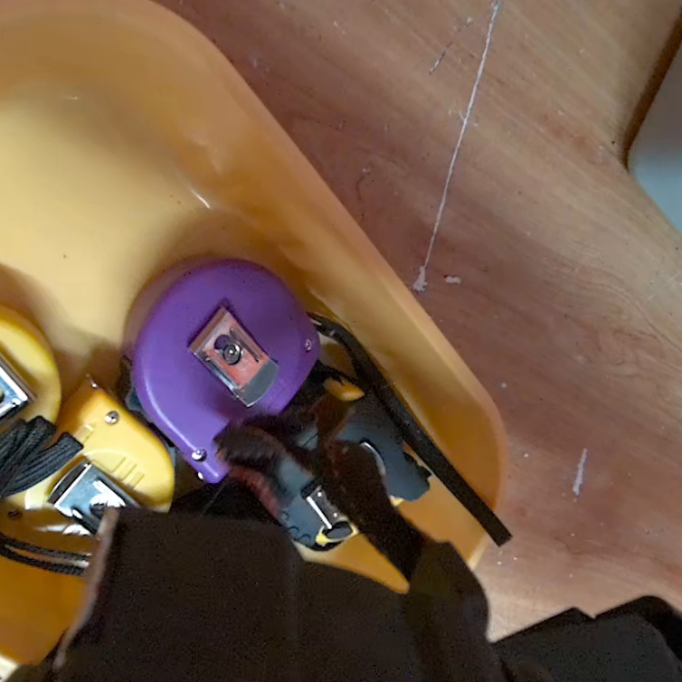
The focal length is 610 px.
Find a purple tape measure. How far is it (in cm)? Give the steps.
Location: (227, 342)
Opposite edges: (155, 426), (282, 282)
Span in pixels = √((282 − 155)² + (426 − 282)²) = 192 px
Actual span ≈ 6.9 cm
Depth = focal length × actual span ÷ span in pixels = 610 × 6.9 ÷ 192 = 21.9 cm
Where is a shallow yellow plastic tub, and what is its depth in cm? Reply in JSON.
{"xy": [71, 154], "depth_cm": 21.6}
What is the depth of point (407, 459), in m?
0.26
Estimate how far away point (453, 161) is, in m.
0.29
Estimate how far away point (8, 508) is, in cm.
20.9
